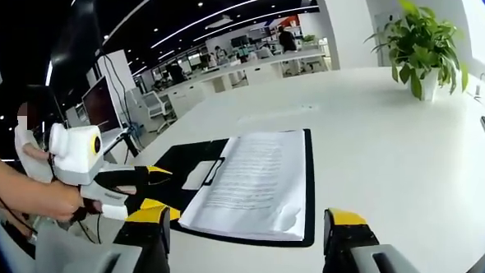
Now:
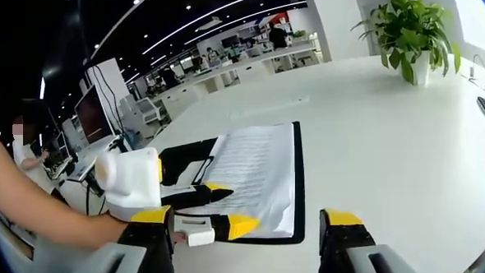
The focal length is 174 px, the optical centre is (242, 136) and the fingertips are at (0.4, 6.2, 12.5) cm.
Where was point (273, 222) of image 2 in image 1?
[284, 226]
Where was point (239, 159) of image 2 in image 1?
[251, 163]
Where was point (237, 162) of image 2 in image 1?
[249, 165]
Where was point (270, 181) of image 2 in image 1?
[281, 185]
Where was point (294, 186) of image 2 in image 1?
[305, 191]
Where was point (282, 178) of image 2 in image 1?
[293, 183]
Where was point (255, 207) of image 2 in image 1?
[266, 210]
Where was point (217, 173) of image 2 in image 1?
[228, 175]
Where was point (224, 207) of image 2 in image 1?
[235, 209]
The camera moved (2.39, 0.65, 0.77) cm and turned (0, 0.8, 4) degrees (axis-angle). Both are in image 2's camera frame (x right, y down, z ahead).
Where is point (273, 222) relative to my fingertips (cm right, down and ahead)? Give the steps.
Same point in image 1: (284, 226)
Lens distortion: too large to triangulate
Depth by eye ≈ 20.6 cm
Right of the camera ≈ 4.0 cm
Down from the camera ≈ 11.4 cm
Offset = (right, down, depth) - fingertips = (4.0, 11.4, 20.6) - (0.4, 6.2, 12.5) = (3.6, 5.2, 8.1) cm
Is that point where the fingertips would close? no
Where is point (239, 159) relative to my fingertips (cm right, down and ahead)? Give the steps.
Same point in image 1: (251, 163)
Lens distortion: small
With the camera's turn undone = (251, 163) rotated by (0, -0.8, -4) degrees = (250, 162)
Disparity in x = 250 - 239 = 11 px
Pixels from centre = 250 - 242 = 8 px
Depth = (focal length · move right - pixels from centre · move ahead) / disparity = (174 · 2.39 - 8 · 0.77) / 11 = (415.86 - 6.16) / 11 = 409.7 / 11 = 37.2 cm
Right of the camera ≈ -0.7 cm
Down from the camera ≈ 5.1 cm
Offset = (right, down, depth) - fingertips = (-0.7, 5.1, 37.2) - (0.4, 6.2, 12.5) = (-1.1, -1.1, 24.7) cm
Is that point where the fingertips would close? no
